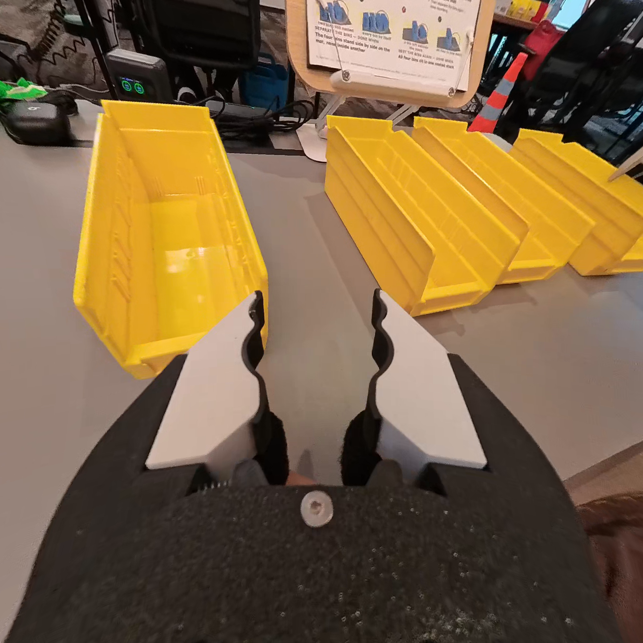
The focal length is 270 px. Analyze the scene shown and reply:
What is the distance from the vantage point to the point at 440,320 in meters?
0.32

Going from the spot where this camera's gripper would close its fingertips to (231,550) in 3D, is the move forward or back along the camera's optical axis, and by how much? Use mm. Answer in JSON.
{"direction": "back", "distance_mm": 108}

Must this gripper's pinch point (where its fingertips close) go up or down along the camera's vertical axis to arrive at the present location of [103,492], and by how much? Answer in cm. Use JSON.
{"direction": "down", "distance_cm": 5.0}

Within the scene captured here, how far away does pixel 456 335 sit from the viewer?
31.1 cm

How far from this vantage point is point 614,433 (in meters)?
0.27

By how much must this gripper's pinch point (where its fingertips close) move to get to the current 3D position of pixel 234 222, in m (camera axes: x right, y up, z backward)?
(-0.077, 0.074, -0.086)

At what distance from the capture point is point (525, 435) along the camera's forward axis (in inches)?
2.63

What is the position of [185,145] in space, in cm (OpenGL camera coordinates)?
(-16.7, 21.6, -33.1)

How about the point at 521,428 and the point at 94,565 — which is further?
the point at 521,428

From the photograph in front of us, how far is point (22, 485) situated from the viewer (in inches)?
6.85

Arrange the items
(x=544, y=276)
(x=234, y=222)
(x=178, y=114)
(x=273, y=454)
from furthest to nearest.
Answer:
(x=544, y=276) → (x=178, y=114) → (x=234, y=222) → (x=273, y=454)

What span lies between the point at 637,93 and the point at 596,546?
423.1cm

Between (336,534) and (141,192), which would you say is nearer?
(336,534)

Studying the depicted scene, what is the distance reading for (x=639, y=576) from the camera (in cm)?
21.1

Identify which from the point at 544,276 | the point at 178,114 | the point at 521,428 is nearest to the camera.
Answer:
the point at 521,428

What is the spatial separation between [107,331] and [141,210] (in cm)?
20.6

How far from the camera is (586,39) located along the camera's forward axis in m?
1.94

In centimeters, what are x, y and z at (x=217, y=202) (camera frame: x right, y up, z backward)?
(-14.2, 16.3, -36.9)

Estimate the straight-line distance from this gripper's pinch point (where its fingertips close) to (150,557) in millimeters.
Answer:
124

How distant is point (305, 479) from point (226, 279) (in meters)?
0.21

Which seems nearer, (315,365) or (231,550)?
(231,550)

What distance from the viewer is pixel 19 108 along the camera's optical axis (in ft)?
1.23

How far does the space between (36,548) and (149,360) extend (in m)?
0.12

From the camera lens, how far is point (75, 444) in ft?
0.63

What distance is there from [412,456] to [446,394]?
2.2cm

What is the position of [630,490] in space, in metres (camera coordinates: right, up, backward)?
(0.305, -0.167, -0.266)

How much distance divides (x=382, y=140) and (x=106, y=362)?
454 millimetres
